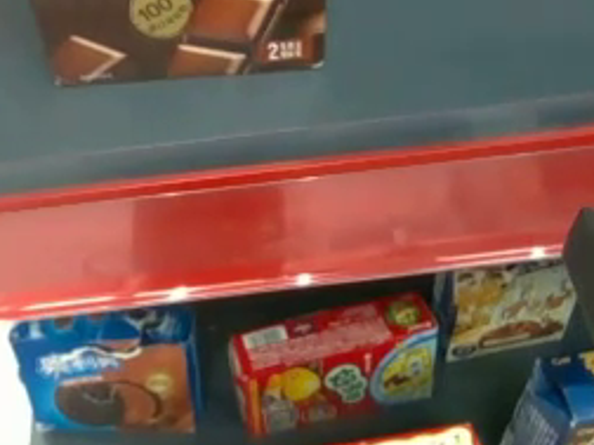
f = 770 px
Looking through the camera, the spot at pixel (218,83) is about 24 centimetres away.
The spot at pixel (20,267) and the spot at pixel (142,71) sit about 7 centimetres from each other.
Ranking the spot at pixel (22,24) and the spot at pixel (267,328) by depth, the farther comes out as the spot at pixel (267,328).
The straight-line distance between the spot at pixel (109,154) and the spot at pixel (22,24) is 8 centimetres.
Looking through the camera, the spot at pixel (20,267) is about 22 centimetres away.
